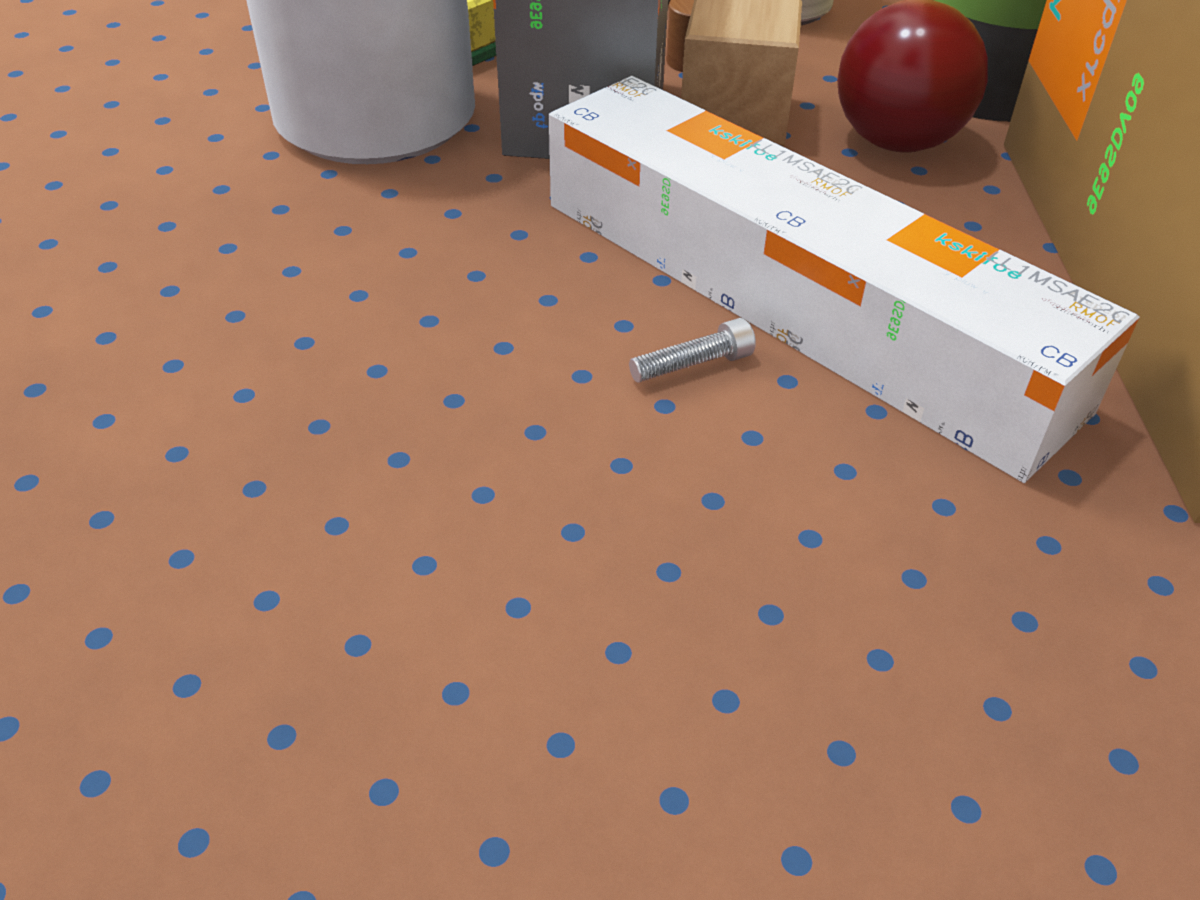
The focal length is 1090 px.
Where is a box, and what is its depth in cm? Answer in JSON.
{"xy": [842, 273], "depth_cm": 32.1}
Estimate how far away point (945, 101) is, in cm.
40.5
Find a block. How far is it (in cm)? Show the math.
Position in the image: (743, 62)
Edges: (684, 57), (794, 73)
Span in pixels = sqrt((794 - 684)**2 + (73 - 57)**2) = 111 px
True span ~ 4.3 cm
Depth = focal length * true span / span in pixels = 1090 * 4.3 / 111 = 42.2 cm
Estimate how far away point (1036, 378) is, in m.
0.290
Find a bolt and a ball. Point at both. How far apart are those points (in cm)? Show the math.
Bolt: at (697, 351), depth ~ 33.9 cm
Ball: at (912, 75), depth ~ 40.1 cm
Difference in the image plane ~ 13.7 cm
Depth difference = 40.1 - 33.9 = 6.2 cm
Straight-line distance = sqrt(difference in the image plane**2 + depth difference**2) = sqrt(13.7**2 + 6.2**2) = 15.0 cm
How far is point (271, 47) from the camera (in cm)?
40.3
